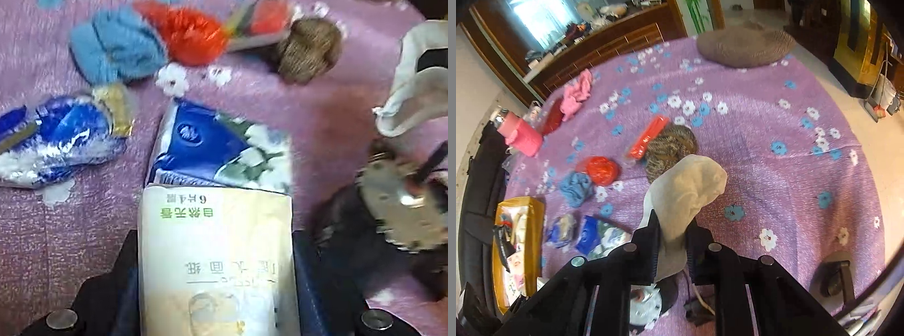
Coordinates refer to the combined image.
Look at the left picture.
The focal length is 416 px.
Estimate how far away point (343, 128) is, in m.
0.301
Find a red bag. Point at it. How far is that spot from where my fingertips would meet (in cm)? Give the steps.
Where the fingertips would meet: at (219, 244), depth ≈ 13.1 cm
Red bag: at (191, 30), depth ≈ 26.5 cm
Forward = object depth - fingertip depth = 26.5 - 13.1 = 13.4 cm
Right of the fingertips ≈ -1.9 cm
Down from the fingertips ≈ -10.3 cm
Total distance = √(forward² + right² + down²) = √(13.4² + (-1.9)² + (-10.3)²) = 17.0 cm
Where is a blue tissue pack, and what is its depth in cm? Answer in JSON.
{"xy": [221, 148], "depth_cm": 21.3}
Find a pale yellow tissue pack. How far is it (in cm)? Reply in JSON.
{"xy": [221, 302], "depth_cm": 9.7}
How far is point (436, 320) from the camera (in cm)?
20.2
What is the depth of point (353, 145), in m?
0.291
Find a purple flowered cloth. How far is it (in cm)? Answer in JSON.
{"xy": [54, 221], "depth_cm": 18.0}
